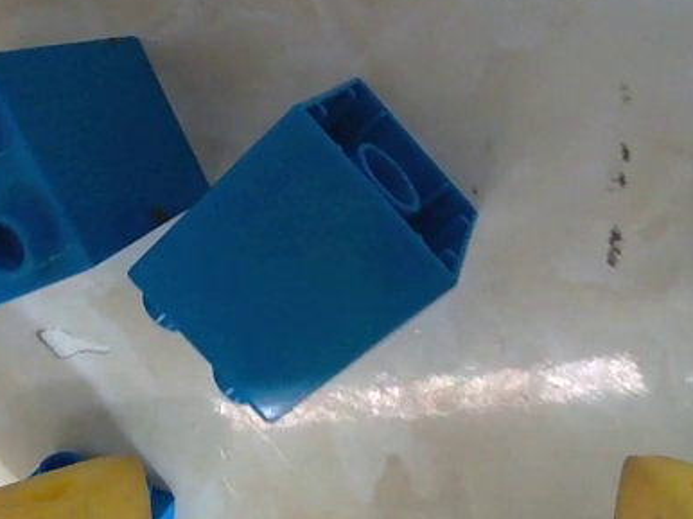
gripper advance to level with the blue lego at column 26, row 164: 1.9 centimetres
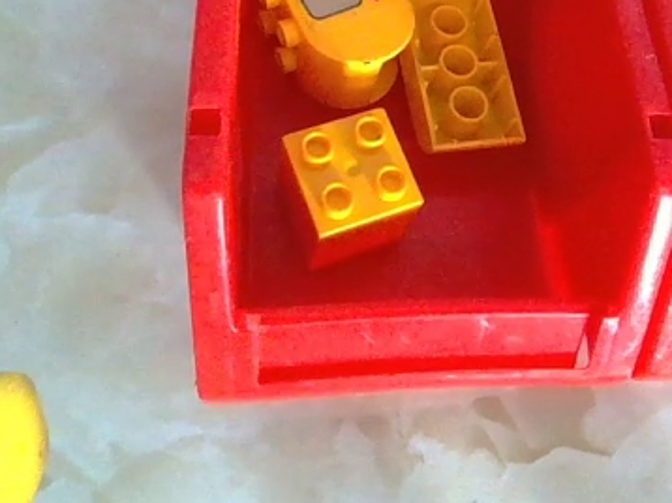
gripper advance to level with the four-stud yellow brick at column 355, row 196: 10.9 centimetres
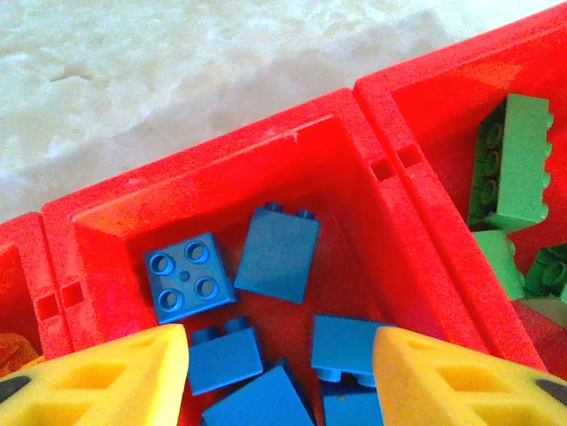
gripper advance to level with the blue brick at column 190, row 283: 5.1 centimetres
